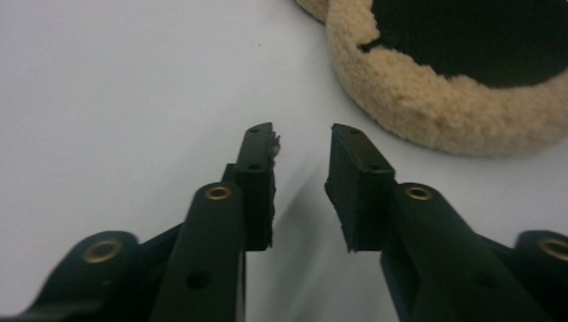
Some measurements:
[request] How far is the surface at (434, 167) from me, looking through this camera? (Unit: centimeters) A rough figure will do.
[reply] 13 centimeters
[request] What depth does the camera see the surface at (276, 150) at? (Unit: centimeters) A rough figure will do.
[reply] 13 centimeters
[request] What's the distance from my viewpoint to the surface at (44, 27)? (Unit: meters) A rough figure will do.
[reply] 0.19 meters
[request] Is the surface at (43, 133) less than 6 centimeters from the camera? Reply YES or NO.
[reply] NO
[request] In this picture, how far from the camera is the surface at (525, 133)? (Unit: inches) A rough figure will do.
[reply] 5 inches
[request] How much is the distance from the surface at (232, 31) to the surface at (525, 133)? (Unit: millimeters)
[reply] 162 millimeters
